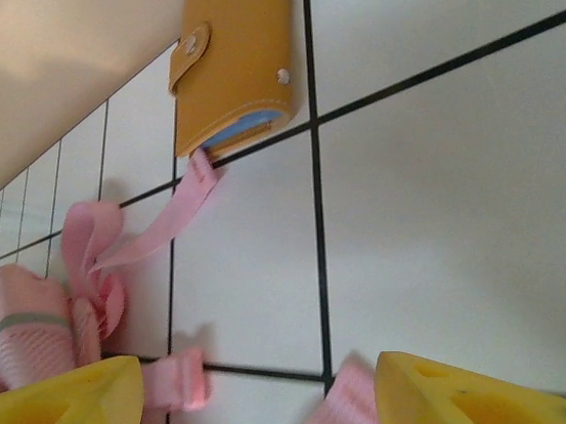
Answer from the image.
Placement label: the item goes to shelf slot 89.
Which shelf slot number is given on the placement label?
Slot 89
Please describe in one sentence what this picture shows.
A tan wallet-like case with a snap strap and several pink fabric items, including a strap, lie on a white tiled surface with dark grout lines, with yellow gripper fingers at the bottom edge.
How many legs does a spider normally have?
Eight legs
Figure out the distance from the fingertips to the wallet located at (232,64). Reply in plain English.
About 14 cm from the wallet located at (232,64).
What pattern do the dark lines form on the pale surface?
The dark lines form a grid of tiles.
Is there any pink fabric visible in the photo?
Yes, pink fabric is visible.
